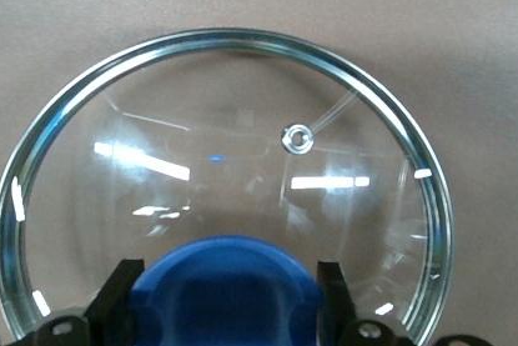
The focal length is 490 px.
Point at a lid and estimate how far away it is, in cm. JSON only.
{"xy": [199, 134], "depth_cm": 20.8}
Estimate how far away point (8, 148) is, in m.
0.216
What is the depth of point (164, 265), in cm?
14.0
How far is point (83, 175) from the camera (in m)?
0.212
